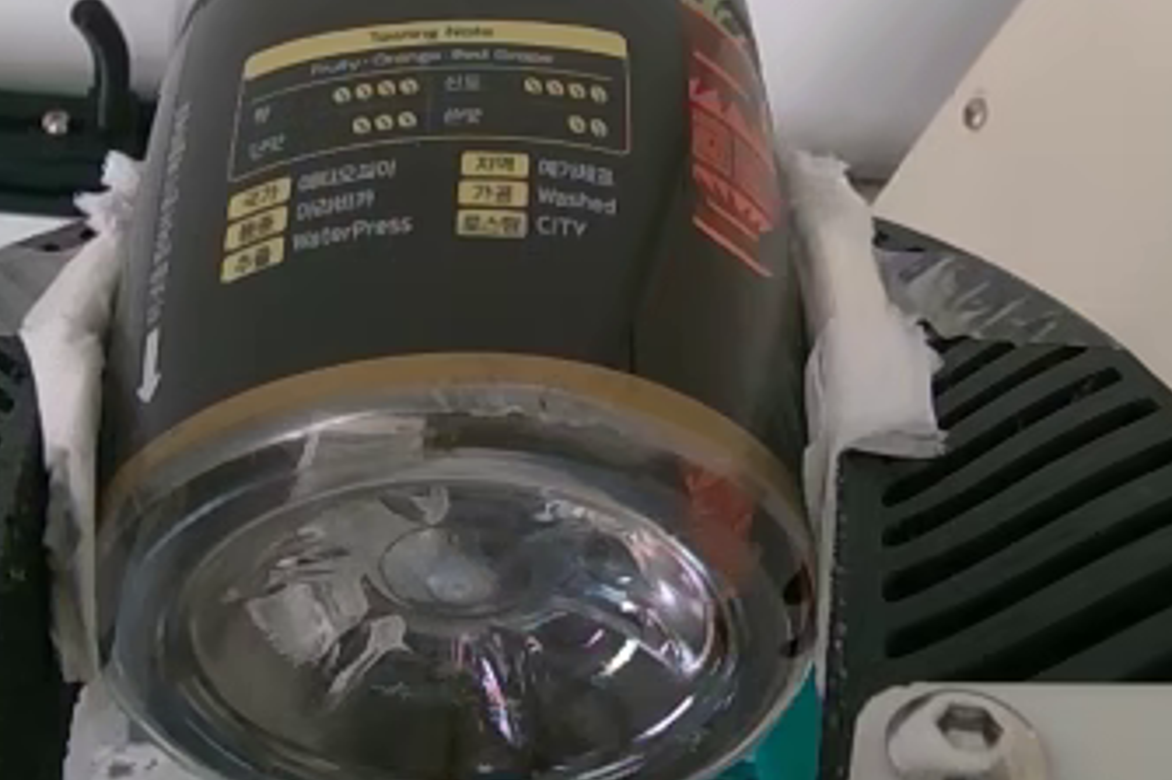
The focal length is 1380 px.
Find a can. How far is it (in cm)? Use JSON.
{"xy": [460, 540], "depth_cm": 9.6}
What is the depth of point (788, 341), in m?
0.104
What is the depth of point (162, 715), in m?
0.101
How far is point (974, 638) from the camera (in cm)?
7.7
